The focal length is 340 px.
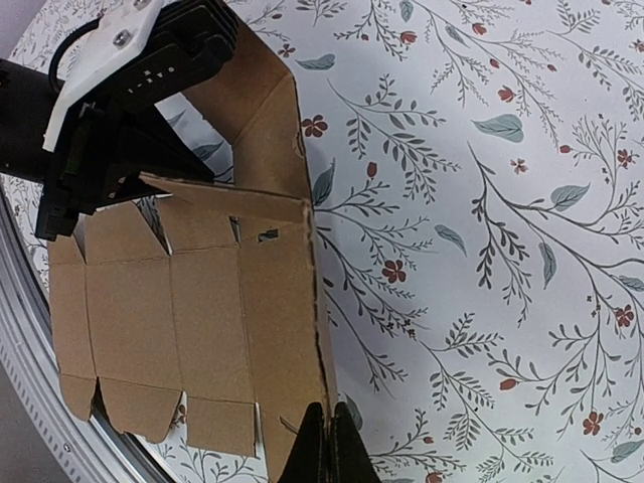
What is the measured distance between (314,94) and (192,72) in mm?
125

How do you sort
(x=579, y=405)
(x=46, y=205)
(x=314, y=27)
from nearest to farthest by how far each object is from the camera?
(x=46, y=205) → (x=579, y=405) → (x=314, y=27)

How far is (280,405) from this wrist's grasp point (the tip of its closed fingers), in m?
0.09

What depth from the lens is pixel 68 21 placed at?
30.7cm

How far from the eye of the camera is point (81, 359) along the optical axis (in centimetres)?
23.2

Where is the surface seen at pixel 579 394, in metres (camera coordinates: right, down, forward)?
(0.166, 0.101, 0.164)

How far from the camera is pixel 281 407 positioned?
17.1 cm

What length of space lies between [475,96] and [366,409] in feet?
0.69

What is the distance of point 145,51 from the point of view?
0.09 m

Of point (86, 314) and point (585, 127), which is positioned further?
point (86, 314)

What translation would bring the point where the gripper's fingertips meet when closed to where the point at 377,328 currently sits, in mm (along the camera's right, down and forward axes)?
(31, 0, 104)

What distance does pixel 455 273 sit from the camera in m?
0.19

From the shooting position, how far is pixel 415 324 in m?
0.19

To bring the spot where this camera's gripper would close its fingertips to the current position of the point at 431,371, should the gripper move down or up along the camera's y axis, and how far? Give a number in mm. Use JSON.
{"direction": "down", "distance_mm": 26}

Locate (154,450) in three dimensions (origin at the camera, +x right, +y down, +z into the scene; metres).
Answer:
(-0.144, 0.179, 0.229)

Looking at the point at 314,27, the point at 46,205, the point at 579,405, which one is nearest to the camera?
the point at 46,205

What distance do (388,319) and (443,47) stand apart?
0.18 meters

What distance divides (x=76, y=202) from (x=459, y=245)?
0.661 feet

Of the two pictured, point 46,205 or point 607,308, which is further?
point 607,308

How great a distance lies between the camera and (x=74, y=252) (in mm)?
235

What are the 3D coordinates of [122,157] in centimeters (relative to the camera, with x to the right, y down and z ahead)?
(-9.7, -4.0, 14.3)

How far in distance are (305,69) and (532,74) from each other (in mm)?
159

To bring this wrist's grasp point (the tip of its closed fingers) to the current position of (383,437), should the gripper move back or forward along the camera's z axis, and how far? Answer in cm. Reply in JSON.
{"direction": "back", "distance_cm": 2.3}

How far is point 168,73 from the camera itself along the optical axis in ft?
0.34

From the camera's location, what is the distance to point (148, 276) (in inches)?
8.90

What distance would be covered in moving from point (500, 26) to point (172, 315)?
1.028ft

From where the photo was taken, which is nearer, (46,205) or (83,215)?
(46,205)
